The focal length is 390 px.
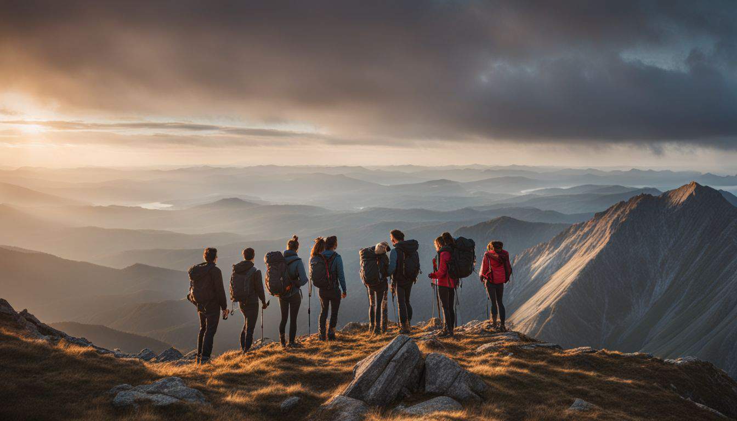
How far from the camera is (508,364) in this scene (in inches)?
496

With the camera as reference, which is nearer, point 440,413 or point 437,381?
point 440,413

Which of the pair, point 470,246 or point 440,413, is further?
point 470,246

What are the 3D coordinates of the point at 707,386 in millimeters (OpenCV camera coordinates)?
(13291, 6887, 15148)

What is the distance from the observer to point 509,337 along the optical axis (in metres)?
16.0

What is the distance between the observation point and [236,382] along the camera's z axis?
1098 cm

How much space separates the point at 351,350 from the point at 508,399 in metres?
6.25

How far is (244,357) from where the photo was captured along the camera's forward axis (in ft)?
44.3

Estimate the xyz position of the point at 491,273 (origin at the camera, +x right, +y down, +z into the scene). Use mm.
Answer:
(5058, 2614, 15953)

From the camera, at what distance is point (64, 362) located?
10.5m

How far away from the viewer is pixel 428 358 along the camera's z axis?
10695 millimetres

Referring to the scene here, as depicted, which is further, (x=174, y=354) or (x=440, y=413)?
(x=174, y=354)

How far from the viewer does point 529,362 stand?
13094mm

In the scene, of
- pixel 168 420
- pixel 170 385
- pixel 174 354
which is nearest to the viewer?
pixel 168 420

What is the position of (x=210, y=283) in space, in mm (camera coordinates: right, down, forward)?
(-5506, 2548, 13453)

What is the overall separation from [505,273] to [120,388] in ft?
44.4

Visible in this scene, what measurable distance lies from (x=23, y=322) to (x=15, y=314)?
3.84ft

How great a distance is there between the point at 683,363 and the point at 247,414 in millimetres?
18203

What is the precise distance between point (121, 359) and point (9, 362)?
2.72 meters

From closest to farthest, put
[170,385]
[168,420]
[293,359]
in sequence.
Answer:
1. [168,420]
2. [170,385]
3. [293,359]

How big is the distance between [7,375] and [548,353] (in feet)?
52.7

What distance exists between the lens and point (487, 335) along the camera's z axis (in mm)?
16500

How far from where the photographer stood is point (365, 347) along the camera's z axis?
14594 mm
